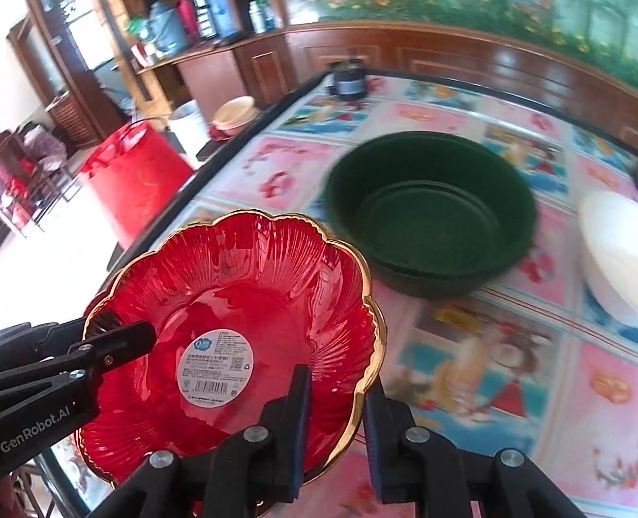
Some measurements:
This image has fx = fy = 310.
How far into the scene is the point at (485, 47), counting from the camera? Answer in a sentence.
Seen from the camera, the point at (485, 47) lies at a depth of 78.0 centimetres.
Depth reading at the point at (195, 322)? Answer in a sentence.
The point at (195, 322) lies at roughly 16.7 centimetres from the camera.
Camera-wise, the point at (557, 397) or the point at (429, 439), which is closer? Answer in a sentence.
Measured from the camera, the closer of the point at (557, 397) and the point at (429, 439) is the point at (429, 439).
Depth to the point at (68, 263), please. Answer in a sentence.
Looking through the camera, the point at (68, 263) is about 159.1 centimetres away.
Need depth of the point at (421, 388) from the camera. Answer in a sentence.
In this image, the depth of the point at (421, 388) is roughly 19.5 centimetres.
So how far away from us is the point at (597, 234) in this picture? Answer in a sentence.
From the viewpoint of this photo, the point at (597, 234) is 20.9 centimetres away.
